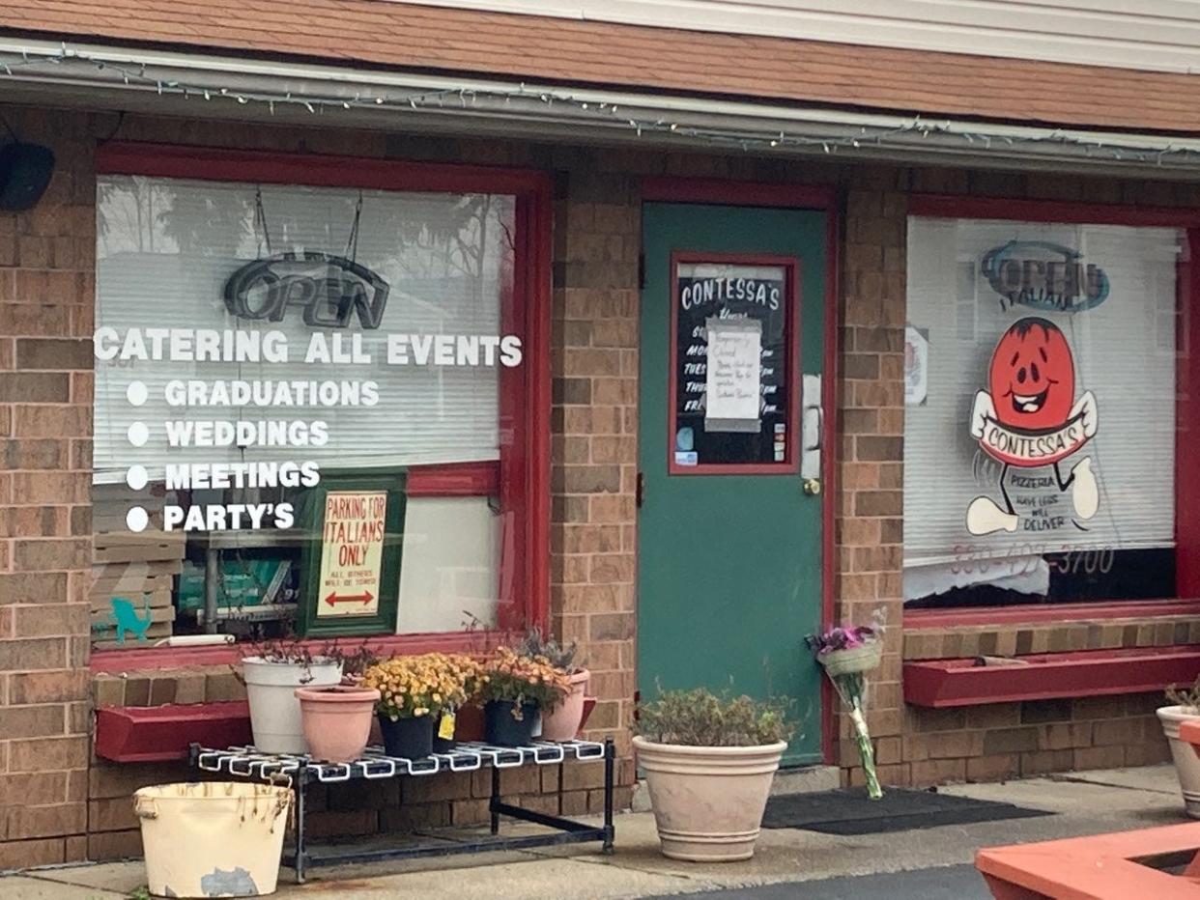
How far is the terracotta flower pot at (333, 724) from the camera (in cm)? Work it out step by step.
Edge pixels: (297, 698), (379, 698)
Real span ≈ 29.8 cm
Span in pixels = 379 − 297 = 82 px
Focal length ≈ 2360 px
Depth = focal length × real span / span in pixels = 2360 × 29.8 / 82 = 857.7 cm
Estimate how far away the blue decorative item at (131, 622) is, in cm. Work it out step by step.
Edge pixels: (121, 597), (121, 642)
Real span ≈ 17.4 cm
Span in pixels = 642 − 597 = 45 px
Depth = focal length × real span / span in pixels = 2360 × 17.4 / 45 = 912.5 cm
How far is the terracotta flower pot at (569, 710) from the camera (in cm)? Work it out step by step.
Edge pixels: (573, 673), (559, 742)
Real span ≈ 27.7 cm
Span in pixels = √((573 − 559)² + (742 − 673)²) = 70 px
Depth = focal length × real span / span in pixels = 2360 × 27.7 / 70 = 933.9 cm
